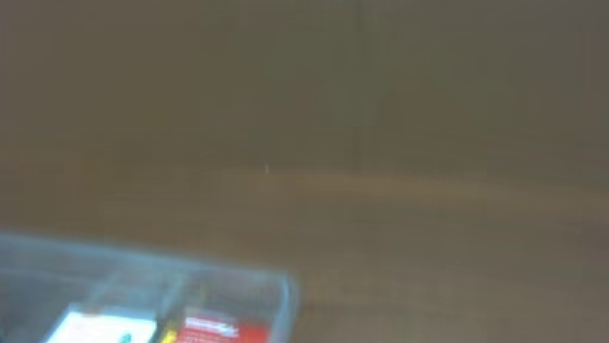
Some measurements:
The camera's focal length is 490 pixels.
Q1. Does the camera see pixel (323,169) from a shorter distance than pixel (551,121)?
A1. No

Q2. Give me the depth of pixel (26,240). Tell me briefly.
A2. Maybe 36.7 centimeters.

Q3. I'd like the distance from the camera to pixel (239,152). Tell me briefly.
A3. Pixel (239,152) sits about 68.9 centimeters away.

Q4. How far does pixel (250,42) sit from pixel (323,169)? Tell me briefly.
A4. About 19.2 centimeters, straight-line.

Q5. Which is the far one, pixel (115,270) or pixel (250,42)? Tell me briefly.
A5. Pixel (250,42), I'd say.

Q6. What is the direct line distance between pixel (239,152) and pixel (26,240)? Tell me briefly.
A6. Somewhere around 35.4 centimeters.

